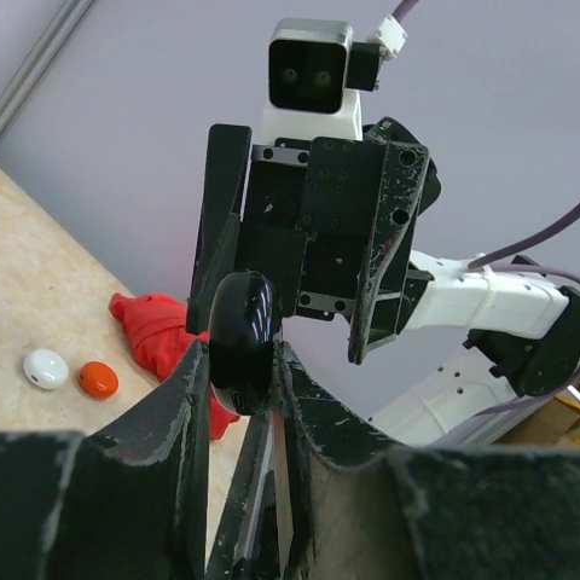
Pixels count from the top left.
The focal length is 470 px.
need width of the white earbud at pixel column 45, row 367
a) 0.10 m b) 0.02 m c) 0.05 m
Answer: c)
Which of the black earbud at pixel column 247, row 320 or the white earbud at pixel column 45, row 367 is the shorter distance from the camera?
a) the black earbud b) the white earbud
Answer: a)
